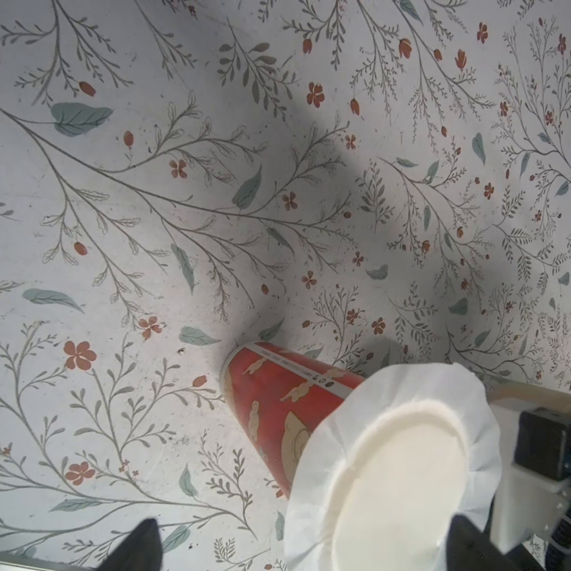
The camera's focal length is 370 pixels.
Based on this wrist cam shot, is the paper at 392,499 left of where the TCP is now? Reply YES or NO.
NO

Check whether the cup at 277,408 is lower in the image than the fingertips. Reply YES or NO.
NO

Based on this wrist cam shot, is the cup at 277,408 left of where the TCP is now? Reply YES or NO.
YES

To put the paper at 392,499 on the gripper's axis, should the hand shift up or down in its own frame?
down

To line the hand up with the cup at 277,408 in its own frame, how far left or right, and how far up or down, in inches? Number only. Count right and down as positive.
-0.5, 1.5

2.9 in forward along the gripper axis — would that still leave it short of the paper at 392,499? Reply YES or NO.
NO

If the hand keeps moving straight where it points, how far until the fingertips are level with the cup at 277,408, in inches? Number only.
3.8

